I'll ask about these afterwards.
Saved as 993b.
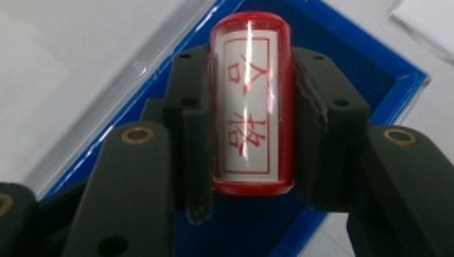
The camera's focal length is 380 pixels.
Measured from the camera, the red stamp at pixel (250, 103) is 9.8 cm away.
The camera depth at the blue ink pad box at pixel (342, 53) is 14.7 cm.
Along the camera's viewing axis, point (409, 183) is 6.6 cm out.
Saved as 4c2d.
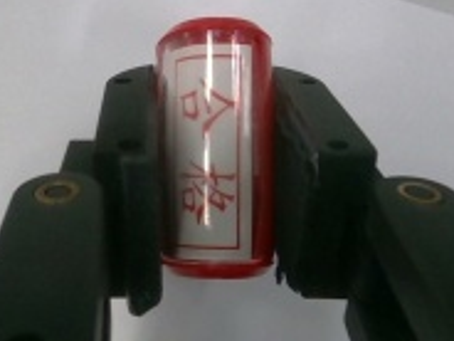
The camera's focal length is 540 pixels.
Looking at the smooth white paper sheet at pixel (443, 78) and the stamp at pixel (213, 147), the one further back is the smooth white paper sheet.
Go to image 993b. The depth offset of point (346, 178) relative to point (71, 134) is -6.6 cm.
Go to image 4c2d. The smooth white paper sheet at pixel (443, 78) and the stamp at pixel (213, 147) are 6.7 cm apart.
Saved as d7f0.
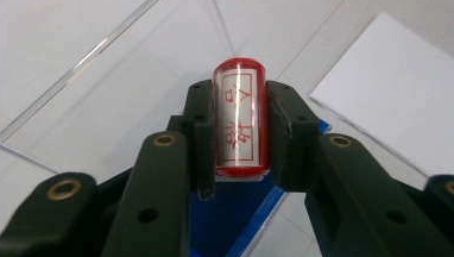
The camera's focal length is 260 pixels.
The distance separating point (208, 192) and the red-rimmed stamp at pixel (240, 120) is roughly 3.0 cm.
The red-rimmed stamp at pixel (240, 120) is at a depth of 10.1 cm.
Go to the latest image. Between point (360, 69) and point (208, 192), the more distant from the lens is point (360, 69).
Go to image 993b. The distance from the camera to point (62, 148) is 15.4 cm.
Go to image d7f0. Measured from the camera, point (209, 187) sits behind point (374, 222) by 3.8 cm.
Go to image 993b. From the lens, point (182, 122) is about 8.4 cm away.
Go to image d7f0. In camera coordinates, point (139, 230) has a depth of 5.0 cm.
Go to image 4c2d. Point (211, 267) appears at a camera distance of 9.9 cm.
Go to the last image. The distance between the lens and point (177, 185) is 6.2 cm.
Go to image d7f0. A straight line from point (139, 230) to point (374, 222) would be 4.7 cm long.
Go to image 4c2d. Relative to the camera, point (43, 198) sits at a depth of 7.6 cm.
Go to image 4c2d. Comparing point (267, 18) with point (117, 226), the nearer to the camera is point (117, 226).
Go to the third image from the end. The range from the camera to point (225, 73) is 10.0 cm.
